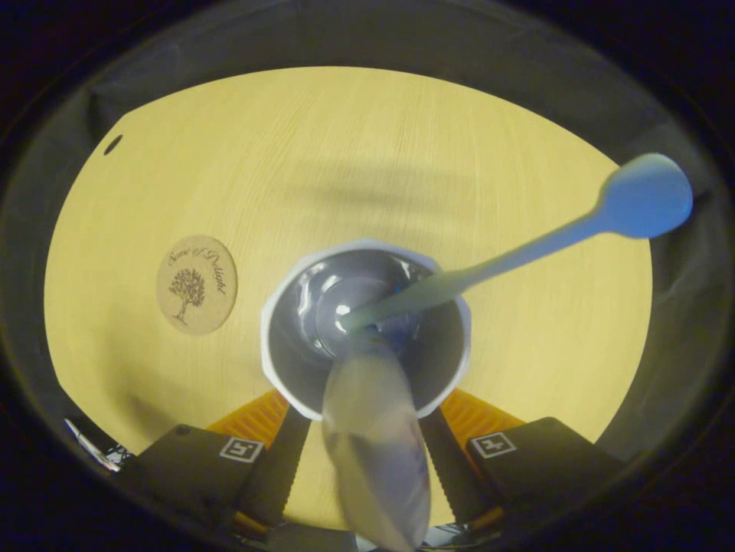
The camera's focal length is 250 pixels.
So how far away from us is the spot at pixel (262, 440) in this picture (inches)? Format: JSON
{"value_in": 2.7}
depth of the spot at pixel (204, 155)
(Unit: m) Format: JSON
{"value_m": 0.189}
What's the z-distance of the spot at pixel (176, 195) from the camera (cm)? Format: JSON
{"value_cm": 18.2}
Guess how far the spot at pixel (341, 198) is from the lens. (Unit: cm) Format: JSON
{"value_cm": 18.8}
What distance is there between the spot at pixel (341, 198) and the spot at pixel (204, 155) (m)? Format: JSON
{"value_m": 0.172}
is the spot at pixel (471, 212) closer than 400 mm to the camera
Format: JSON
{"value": true}
